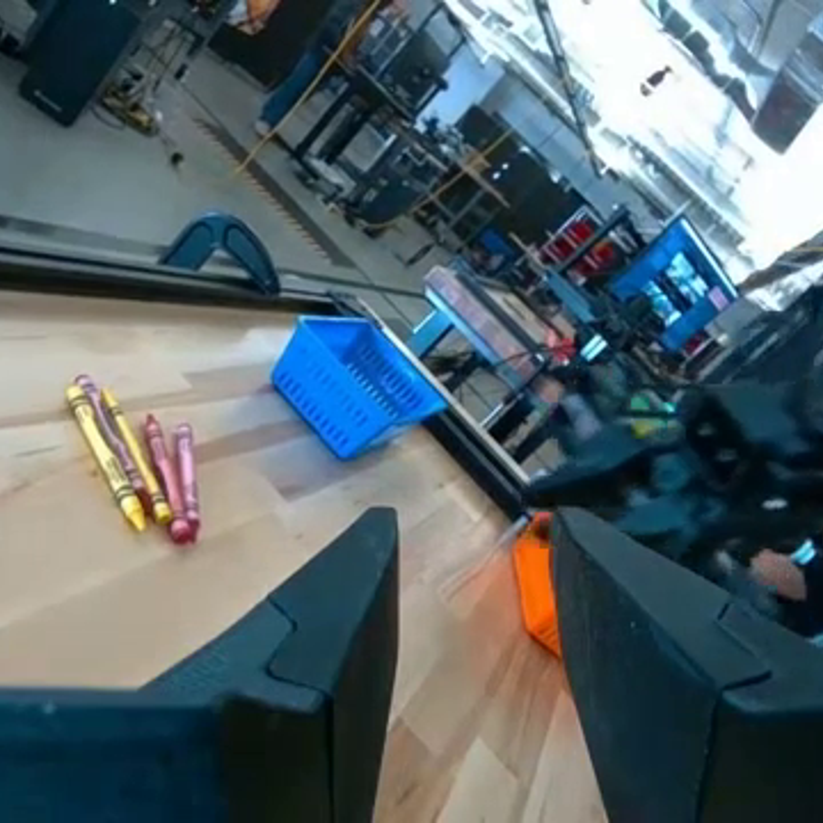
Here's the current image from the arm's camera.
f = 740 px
If you had to nudge the yellow crayon at 78,401 out of the gripper's reach, which direction, right or left, in the camera frame would you nudge it?
left

Swinging the camera right or left: which one points it more at the yellow crayon at 78,401?
left

If the robot grabbed at the view's centre and missed the red crayon at 179,526, which way should the next attempt move, left or right?
left

Viewing this photo on a small screen that starts at the top and scrolls down, which of the yellow crayon at 78,401 or the red crayon at 179,526 comes into view last?
the red crayon

